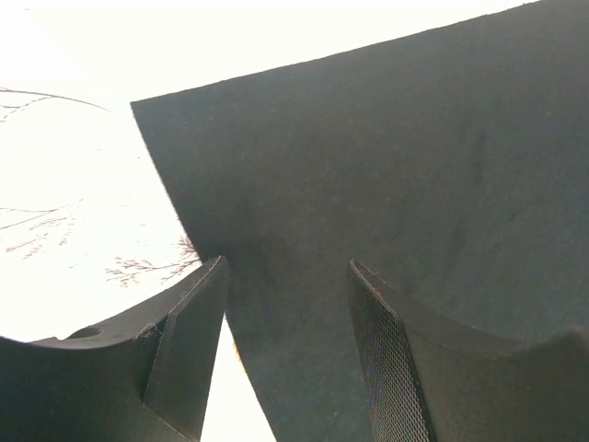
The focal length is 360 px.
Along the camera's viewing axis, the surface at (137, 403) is 6.5 cm out.
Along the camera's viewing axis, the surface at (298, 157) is 18.7 cm out.
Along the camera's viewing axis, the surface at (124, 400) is 6.0 cm out.
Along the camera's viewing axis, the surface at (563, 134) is 24.7 cm out.
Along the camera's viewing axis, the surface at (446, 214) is 22.7 cm out.
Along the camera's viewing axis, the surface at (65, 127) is 15.0 cm out.
